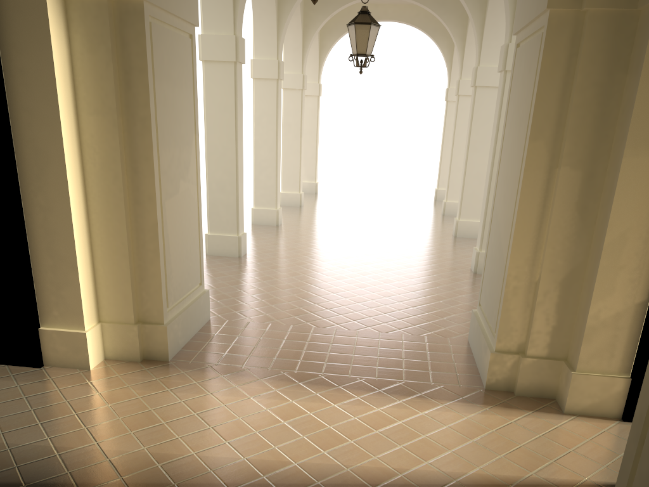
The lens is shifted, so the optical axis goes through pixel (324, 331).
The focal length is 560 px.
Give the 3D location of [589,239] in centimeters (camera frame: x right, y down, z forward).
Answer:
(250, -87, 523)

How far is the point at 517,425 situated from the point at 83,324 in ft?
14.8

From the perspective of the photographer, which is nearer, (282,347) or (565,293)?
(565,293)

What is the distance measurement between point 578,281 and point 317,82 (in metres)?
17.7

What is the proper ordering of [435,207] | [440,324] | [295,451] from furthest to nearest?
1. [435,207]
2. [440,324]
3. [295,451]

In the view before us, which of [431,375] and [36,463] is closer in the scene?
[36,463]

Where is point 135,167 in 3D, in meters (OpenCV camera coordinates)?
(-1.91, -1.67, 5.61)

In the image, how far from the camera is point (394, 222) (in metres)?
16.0

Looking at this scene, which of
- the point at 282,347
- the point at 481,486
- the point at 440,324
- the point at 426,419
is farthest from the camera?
the point at 440,324

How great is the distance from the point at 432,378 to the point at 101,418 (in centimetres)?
342

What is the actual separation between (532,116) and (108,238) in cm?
432

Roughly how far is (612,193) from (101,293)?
513 centimetres

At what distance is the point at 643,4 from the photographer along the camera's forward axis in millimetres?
4416

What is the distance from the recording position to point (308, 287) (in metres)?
9.33

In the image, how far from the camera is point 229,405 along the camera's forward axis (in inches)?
211

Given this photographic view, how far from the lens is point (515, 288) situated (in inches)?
219

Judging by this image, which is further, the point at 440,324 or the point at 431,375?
the point at 440,324

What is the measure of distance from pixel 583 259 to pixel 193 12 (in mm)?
4961

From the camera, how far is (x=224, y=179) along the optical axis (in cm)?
1072

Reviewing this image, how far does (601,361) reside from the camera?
17.4ft

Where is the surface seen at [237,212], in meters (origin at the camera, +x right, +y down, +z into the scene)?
(-1.72, -2.35, 10.95)

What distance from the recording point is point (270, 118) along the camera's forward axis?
1388 cm

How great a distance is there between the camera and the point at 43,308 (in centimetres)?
584
